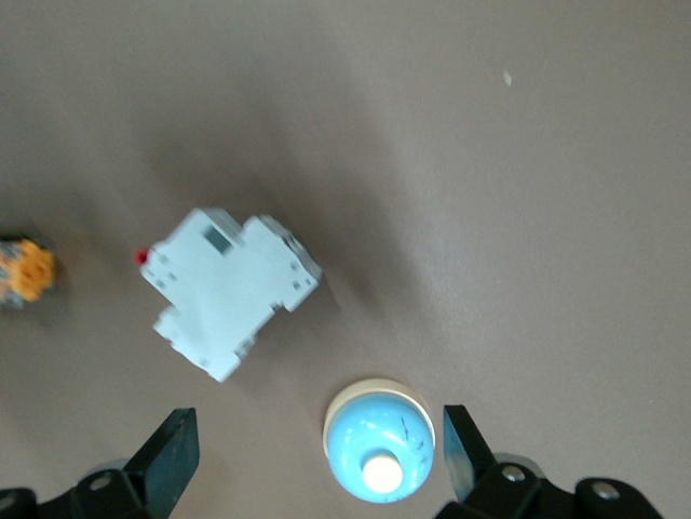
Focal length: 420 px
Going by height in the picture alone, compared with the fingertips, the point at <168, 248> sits higher.
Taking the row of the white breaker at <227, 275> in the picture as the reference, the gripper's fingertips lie below it.
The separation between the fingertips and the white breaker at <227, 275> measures 8.0 centimeters.
